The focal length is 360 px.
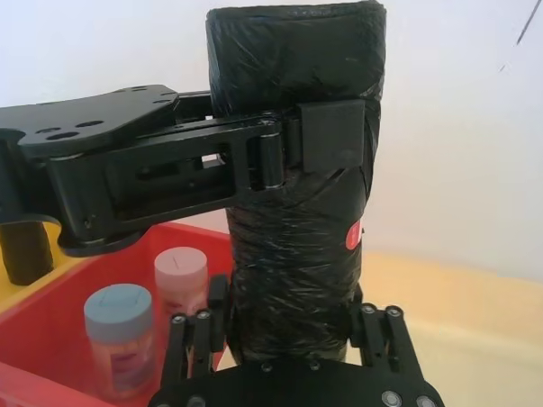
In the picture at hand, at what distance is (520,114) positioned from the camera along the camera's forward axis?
335 millimetres

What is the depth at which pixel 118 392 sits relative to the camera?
0.280 meters

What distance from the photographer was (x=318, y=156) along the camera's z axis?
10.3cm

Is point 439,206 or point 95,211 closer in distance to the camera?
point 95,211

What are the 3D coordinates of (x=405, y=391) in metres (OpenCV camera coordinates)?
(0.039, 0.055, 0.102)

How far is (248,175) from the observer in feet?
0.331

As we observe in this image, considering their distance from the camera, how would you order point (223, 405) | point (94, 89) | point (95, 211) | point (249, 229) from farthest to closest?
point (94, 89), point (249, 229), point (223, 405), point (95, 211)

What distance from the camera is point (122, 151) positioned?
78 millimetres

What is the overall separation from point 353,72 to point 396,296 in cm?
35.7

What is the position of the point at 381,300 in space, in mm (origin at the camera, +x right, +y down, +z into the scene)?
(127, 112, 408)

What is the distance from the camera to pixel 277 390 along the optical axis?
104mm

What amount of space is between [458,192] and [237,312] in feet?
1.082

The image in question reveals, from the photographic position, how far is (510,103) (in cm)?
33.4

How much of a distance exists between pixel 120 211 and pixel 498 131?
37.6cm

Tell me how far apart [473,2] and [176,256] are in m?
0.355

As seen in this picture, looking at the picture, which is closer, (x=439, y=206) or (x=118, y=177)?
(x=118, y=177)

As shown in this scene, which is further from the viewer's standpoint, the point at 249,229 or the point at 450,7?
the point at 450,7

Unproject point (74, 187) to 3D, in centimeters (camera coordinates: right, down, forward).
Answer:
(-4.2, -0.3, 7.5)

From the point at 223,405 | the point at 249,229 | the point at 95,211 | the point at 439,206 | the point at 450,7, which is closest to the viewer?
the point at 95,211

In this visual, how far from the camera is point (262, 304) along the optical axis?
0.136 metres

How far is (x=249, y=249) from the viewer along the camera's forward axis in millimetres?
127

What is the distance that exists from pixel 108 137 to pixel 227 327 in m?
0.096

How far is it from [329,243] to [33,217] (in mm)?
89
